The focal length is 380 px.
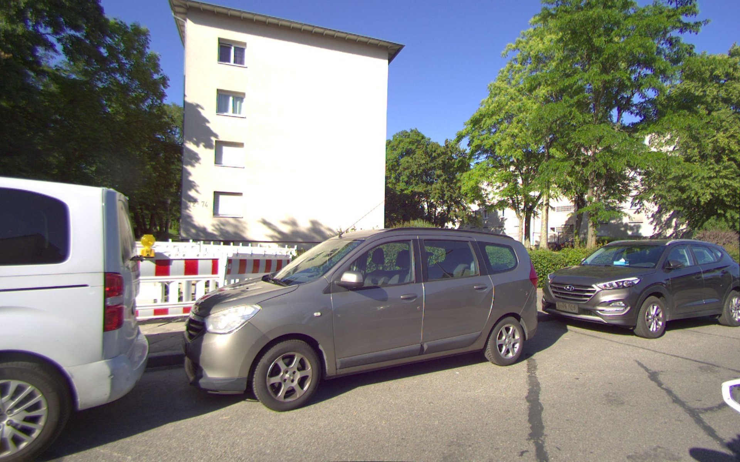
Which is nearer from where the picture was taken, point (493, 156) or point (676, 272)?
point (676, 272)

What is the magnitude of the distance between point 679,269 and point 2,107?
24990 millimetres

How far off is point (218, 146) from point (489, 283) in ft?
66.3

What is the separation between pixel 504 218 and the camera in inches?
2326

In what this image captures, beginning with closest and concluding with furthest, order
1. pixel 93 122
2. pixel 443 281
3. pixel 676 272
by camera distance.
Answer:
pixel 443 281 < pixel 676 272 < pixel 93 122

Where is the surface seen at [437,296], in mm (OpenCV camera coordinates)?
(745, 693, 4358)

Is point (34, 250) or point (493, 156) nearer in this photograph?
point (34, 250)

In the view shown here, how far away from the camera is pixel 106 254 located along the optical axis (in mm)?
2832

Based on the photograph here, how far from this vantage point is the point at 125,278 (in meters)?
3.12

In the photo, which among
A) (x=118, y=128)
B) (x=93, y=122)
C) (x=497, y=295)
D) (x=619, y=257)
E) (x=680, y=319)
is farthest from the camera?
(x=118, y=128)

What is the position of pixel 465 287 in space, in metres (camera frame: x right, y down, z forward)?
(1.09, 0.61, 4.50)

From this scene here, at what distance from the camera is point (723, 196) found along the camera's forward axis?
25696 millimetres

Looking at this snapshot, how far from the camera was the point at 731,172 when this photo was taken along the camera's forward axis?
26.5m

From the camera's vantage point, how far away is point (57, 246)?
262 centimetres

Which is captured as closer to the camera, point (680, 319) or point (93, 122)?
point (680, 319)

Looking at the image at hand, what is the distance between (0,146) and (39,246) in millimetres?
20702

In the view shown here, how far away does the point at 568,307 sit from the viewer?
6903 mm

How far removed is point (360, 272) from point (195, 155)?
20039mm

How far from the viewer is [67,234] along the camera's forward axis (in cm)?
267

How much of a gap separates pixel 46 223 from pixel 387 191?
46941mm

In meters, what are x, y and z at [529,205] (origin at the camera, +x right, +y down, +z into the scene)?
(13.53, -2.35, 32.78)

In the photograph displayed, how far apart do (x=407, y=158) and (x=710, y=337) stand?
43.1 metres

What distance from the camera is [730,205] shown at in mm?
26511
